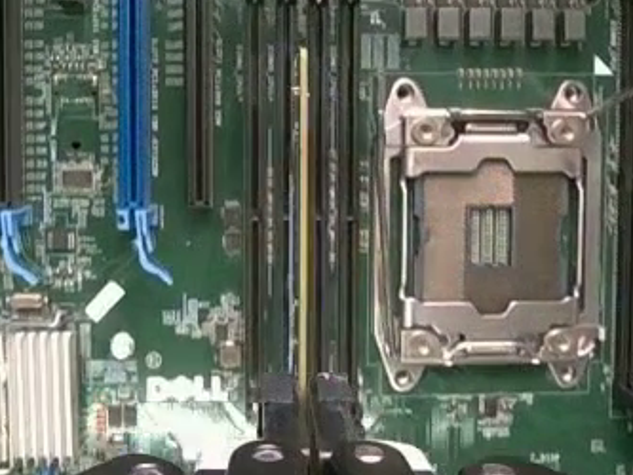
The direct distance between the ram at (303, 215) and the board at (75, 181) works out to seven centimetres.
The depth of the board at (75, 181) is twenty-four centimetres.
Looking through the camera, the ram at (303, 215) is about twenty-four centimetres away.
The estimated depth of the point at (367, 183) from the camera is twenty-five centimetres.
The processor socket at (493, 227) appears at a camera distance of twenty-five centimetres.
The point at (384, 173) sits twenty-five centimetres from the camera.
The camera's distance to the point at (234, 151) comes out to twenty-four centimetres.
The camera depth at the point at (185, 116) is twenty-four centimetres.
